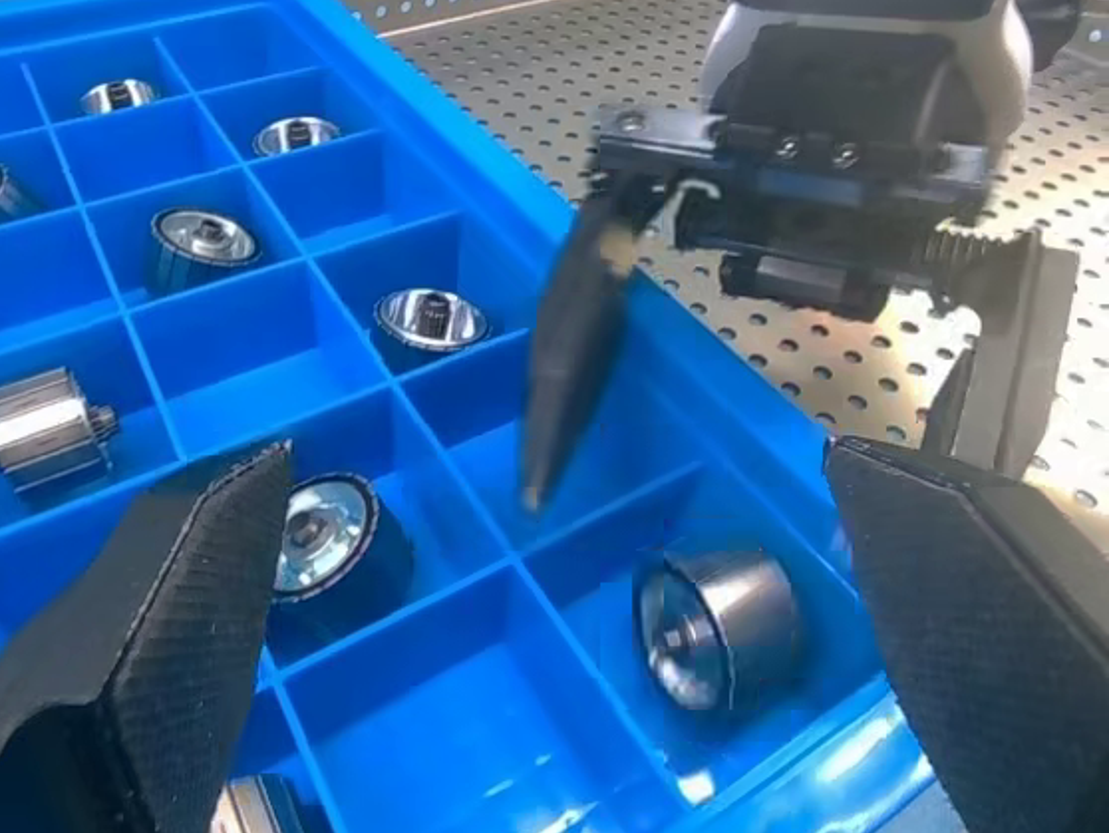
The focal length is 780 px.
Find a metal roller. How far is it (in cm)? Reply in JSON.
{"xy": [718, 615], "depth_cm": 15.0}
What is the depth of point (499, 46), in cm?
43.9
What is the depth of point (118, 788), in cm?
5.9
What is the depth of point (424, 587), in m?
0.18
